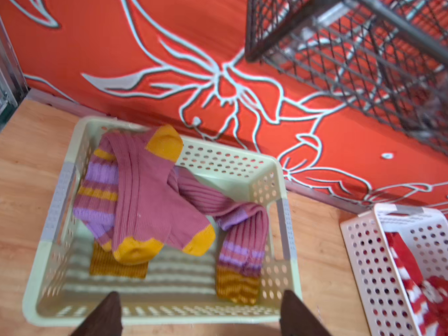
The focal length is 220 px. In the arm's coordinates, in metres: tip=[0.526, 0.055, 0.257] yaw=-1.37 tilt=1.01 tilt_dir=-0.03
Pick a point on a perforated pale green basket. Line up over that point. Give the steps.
Perforated pale green basket: at (152, 316)
Where the gripper would land: (138, 305)
Error right in the image: about 0.006 m
Error up in the image: about -0.009 m
Image right, in the arm's axes = (cos(yaw), sin(yaw)) = (cos(-1.37), sin(-1.37)) = (0.199, -0.980)
Image up, in the arm's axes = (-sin(yaw), cos(yaw)) = (0.980, 0.199)
Move = error right * image right + error up * image up = 0.006 * (0.199, -0.980) + (-0.009) * (0.980, 0.199) = (-0.008, -0.008) m
New position = tip + move = (0.526, 0.055) + (-0.008, -0.008) = (0.518, 0.047) m
Length of the move = sqrt((-0.008)^2 + (-0.008)^2) = 0.011 m
Already lined up (within 0.02 m)? 0.011 < 0.02, so yes
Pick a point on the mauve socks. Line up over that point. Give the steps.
Mauve socks: at (149, 196)
Where the gripper would land: (138, 305)
Error right in the image: about -0.009 m, after correcting for the viewing angle (in raw pixels, the point is right of the landing spot)
Error up in the image: about 0.108 m
Image right, in the arm's axes = (cos(yaw), sin(yaw)) = (cos(-1.37), sin(-1.37)) = (0.199, -0.980)
Image up, in the arm's axes = (-sin(yaw), cos(yaw)) = (0.980, 0.199)
Move = error right * image right + error up * image up = -0.009 * (0.199, -0.980) + 0.108 * (0.980, 0.199) = (0.104, 0.030) m
New position = tip + move = (0.526, 0.055) + (0.104, 0.030) = (0.630, 0.085) m
Length of the move = sqrt(0.104^2 + 0.030^2) = 0.108 m
Already lined up (within 0.02 m)? 0.108 >= 0.02, so no
